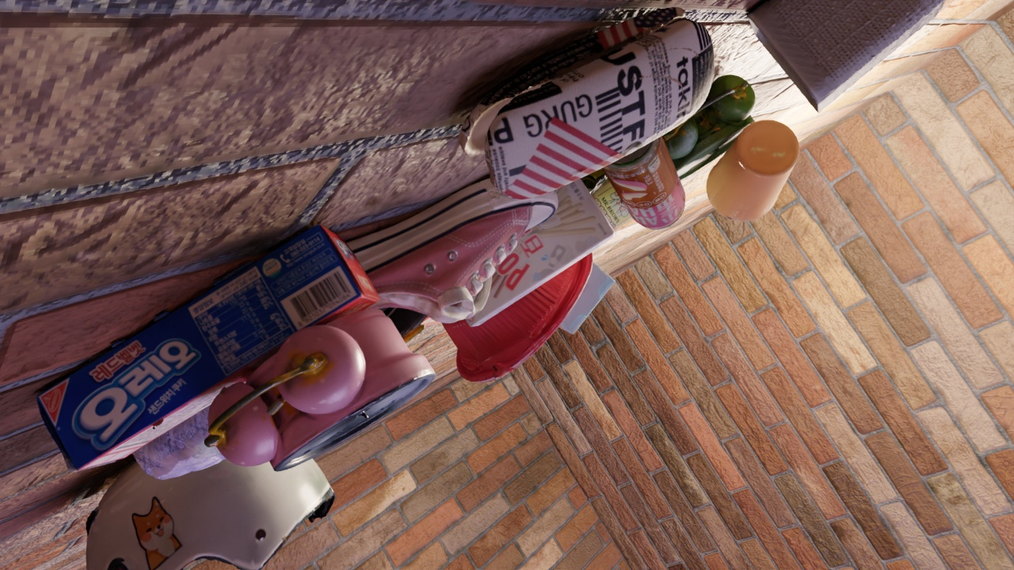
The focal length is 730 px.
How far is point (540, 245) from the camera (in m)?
0.648
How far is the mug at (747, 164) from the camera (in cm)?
74.6
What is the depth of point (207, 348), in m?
0.434
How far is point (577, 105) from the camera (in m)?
0.395
